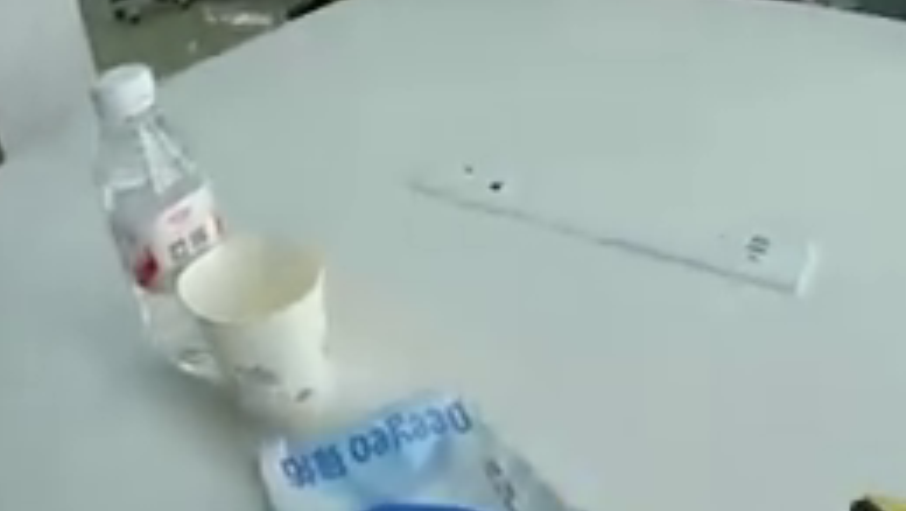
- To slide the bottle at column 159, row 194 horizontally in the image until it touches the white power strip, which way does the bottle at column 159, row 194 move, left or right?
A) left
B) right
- B
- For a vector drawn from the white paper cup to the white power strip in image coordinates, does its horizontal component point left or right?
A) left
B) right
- B
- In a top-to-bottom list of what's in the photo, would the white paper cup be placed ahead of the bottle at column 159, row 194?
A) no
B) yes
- A
